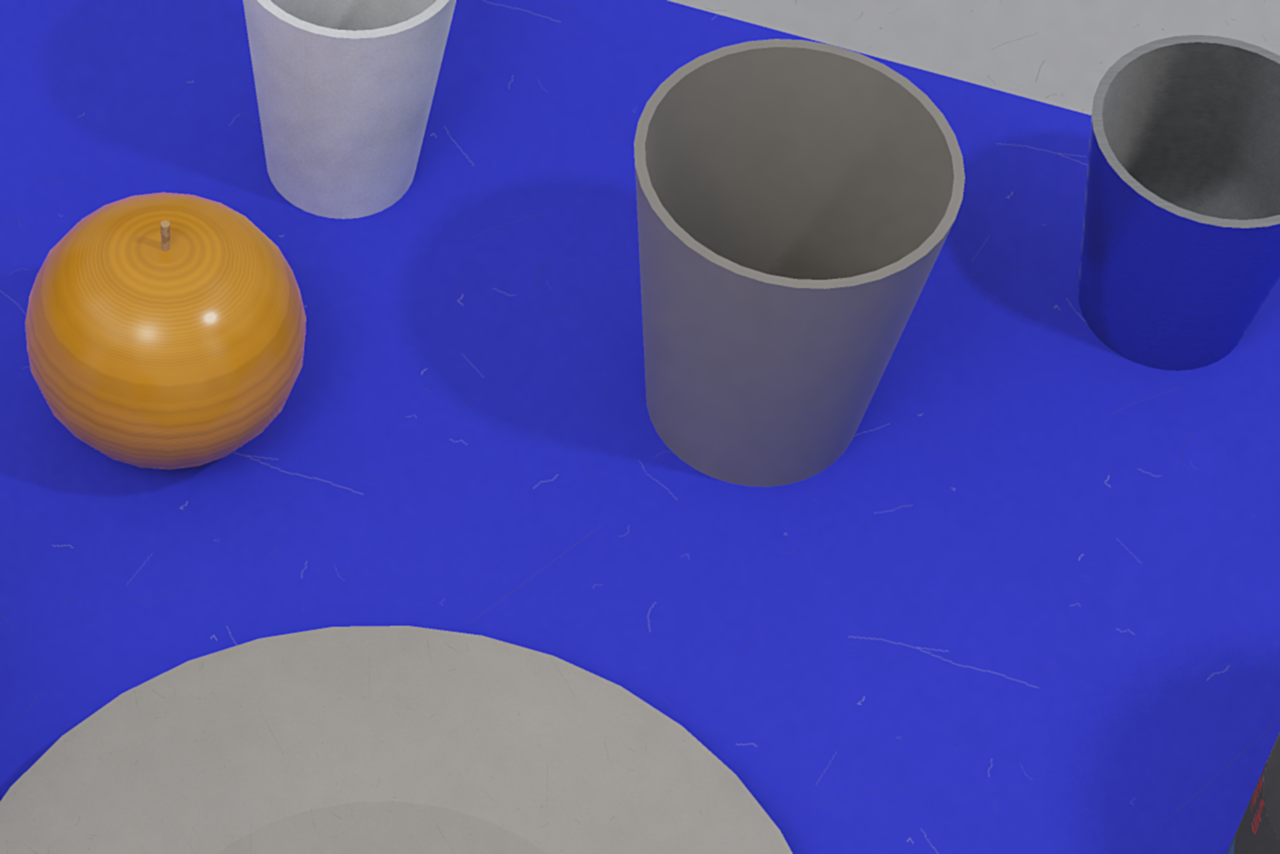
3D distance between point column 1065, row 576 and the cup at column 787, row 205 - 13.6 cm
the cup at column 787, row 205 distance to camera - 106.2 cm
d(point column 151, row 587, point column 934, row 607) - 22.3 cm
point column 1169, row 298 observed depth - 106.9 cm
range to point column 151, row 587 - 101.8 cm
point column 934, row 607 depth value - 104.0 cm
